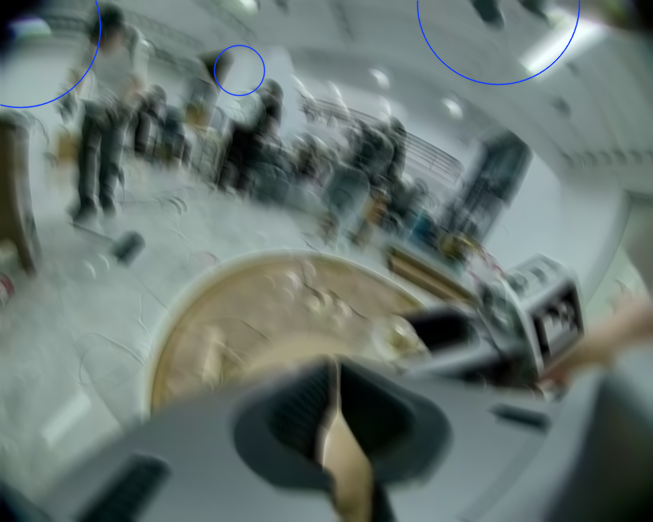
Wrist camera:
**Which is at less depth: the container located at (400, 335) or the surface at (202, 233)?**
The container located at (400, 335)

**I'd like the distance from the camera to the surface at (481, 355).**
4.0 in

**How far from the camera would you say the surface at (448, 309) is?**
7.3 in

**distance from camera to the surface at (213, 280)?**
10.1 in

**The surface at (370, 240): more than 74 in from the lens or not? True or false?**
True

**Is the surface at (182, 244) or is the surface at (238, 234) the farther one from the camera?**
The surface at (238, 234)

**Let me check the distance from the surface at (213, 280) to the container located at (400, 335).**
11.0 in

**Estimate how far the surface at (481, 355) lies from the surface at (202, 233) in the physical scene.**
59.5 in

